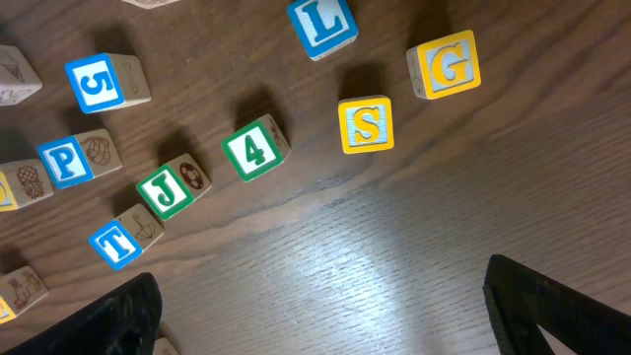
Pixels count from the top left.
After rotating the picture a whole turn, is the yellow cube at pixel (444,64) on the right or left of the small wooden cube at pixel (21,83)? Right
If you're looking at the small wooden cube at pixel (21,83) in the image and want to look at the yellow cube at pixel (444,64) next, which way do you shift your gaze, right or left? Right
